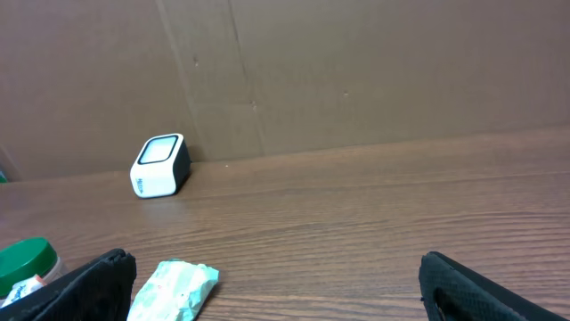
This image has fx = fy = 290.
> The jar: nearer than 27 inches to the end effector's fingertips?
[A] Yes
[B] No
A
